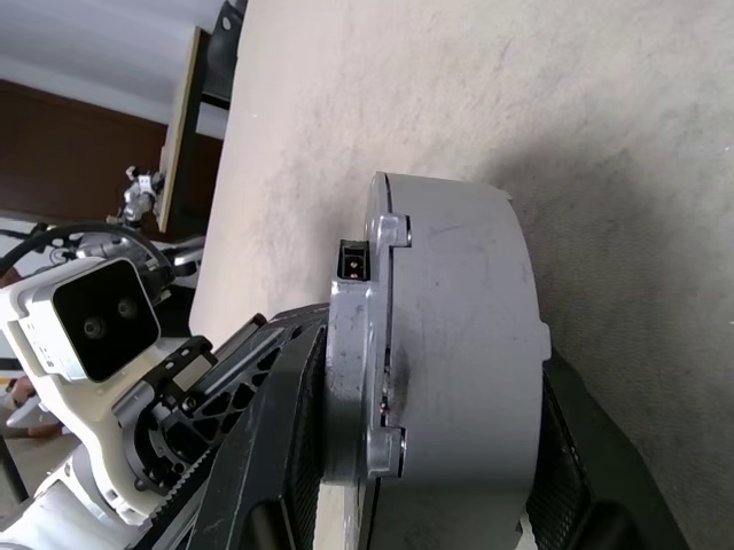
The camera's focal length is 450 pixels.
The spot at pixel [556, 386] lies at roughly 70 millimetres from the camera.
In this image, the depth of the spot at pixel [617, 86] is roughly 106 millimetres.
In the depth comparison of the spot at pixel [405, 219] and the spot at pixel [368, 23], the closer one is the spot at pixel [405, 219].
The z-distance from the camera to the spot at pixel [529, 131] is 130 millimetres.
The spot at pixel [368, 23] and the spot at pixel [506, 354] sit about 239 millimetres from each other.
Looking through the camera, the spot at pixel [712, 293] is about 82 millimetres away.
Measured from the camera, the spot at pixel [506, 354] is 68 millimetres away.
